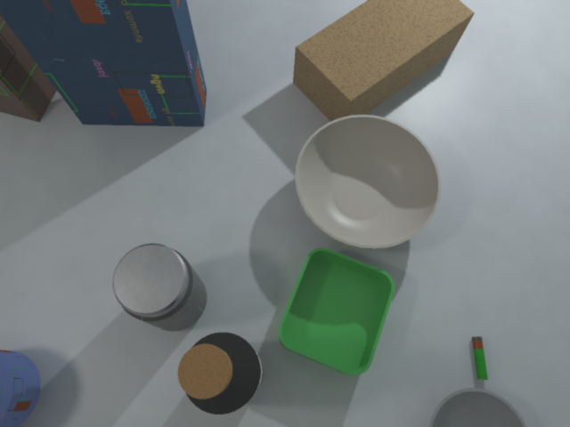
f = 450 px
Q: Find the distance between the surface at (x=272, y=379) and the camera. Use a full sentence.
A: The camera is separated from the surface at (x=272, y=379) by 47.3 cm.
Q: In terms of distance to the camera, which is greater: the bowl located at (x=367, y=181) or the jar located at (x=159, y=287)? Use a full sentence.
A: Comparing how far the bowl located at (x=367, y=181) and the jar located at (x=159, y=287) are from the camera, the farther is the bowl.
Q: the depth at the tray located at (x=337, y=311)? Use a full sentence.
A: In camera coordinates, the tray located at (x=337, y=311) has a depth of 49.6 cm.
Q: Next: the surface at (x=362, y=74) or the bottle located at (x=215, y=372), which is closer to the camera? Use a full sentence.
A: Of the surface at (x=362, y=74) and the bottle located at (x=215, y=372), the camera is closer to the bottle located at (x=215, y=372).
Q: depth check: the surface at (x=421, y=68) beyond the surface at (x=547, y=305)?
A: yes
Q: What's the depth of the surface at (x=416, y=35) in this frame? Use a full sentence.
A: The distance between the lens and the surface at (x=416, y=35) is 54.5 cm.
